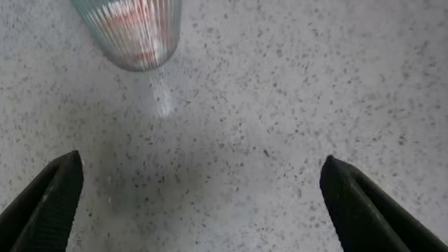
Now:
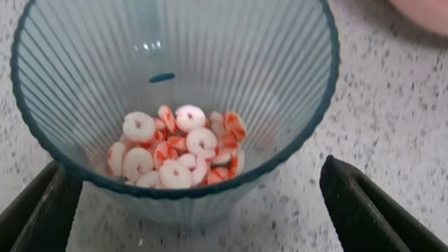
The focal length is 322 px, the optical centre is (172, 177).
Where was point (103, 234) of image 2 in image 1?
[104, 71]
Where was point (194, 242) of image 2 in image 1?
[160, 65]
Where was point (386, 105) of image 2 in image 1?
out of view
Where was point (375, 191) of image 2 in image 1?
on the gripper
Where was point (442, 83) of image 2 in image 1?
out of view
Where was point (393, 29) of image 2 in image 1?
out of view
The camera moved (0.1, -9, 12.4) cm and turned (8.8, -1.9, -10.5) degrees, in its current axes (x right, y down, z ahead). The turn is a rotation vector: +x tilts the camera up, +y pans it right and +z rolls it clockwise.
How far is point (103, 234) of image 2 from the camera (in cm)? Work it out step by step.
In image 1: (104, 71)
Lens distortion: small
With the camera's turn undone = (104, 71) rotated by (-8.8, 1.9, 10.5) degrees = (133, 115)
Disparity in y = 115 - 234 = -119 px
Pixels from centre = 115 - 177 = -62 px
Depth = (focal length * move down - pixels from centre * move ahead) / disparity = (322 * (-9) - (-62) * 12.4) / (-119) = (-2898 - (-768.8)) / (-119) = -2129.2 / (-119) = 17.9 cm
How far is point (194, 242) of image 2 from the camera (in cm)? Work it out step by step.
In image 1: (160, 65)
Lens distortion: small
With the camera's turn undone = (160, 65) rotated by (-8.8, 1.9, 10.5) degrees = (186, 118)
Disparity in y = 118 - 242 = -124 px
Pixels from centre = 118 - 177 = -59 px
Depth = (focal length * move down - pixels from centre * move ahead) / disparity = (322 * (-9) - (-59) * 12.4) / (-124) = (-2898 - (-731.6)) / (-124) = -2166.4 / (-124) = 17.5 cm
